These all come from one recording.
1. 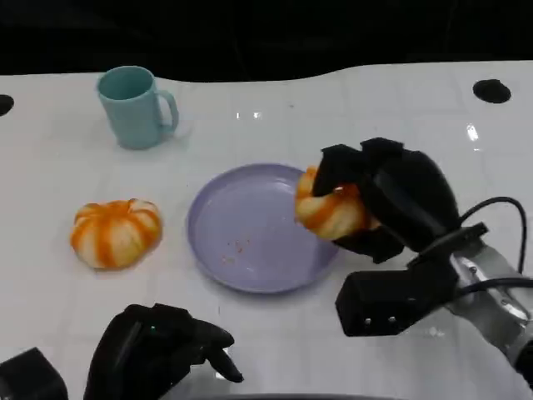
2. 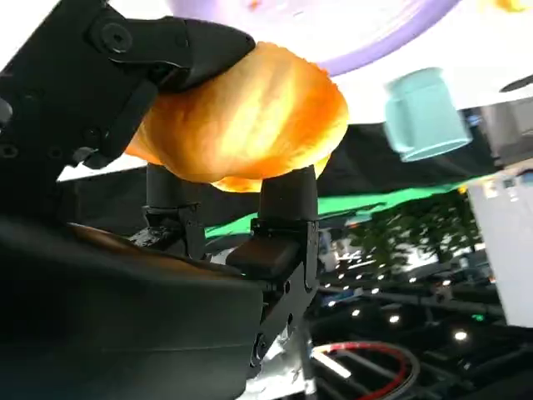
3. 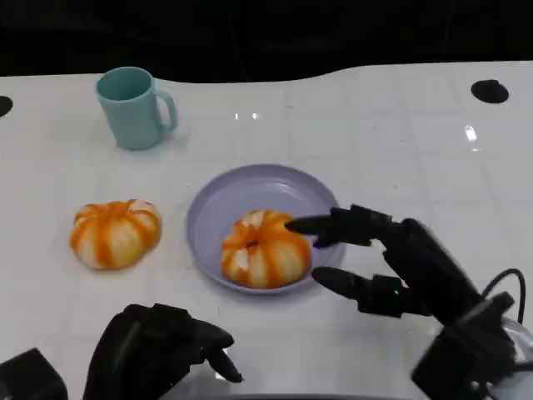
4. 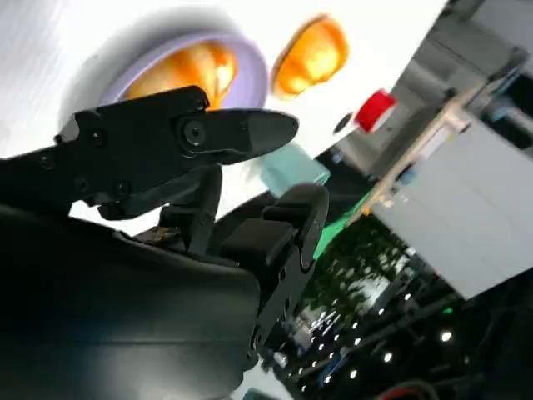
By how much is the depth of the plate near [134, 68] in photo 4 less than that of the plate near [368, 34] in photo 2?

0.04 m

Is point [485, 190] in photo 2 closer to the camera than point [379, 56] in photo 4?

no

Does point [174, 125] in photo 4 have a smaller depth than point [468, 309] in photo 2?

yes

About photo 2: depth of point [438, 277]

4.62 m

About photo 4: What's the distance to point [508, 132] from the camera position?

2.49 m

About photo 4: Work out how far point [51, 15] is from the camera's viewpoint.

0.18 m

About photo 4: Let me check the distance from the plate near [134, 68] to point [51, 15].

0.05 m

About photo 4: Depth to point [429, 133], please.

1.98 m

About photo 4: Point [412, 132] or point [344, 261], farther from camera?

point [344, 261]

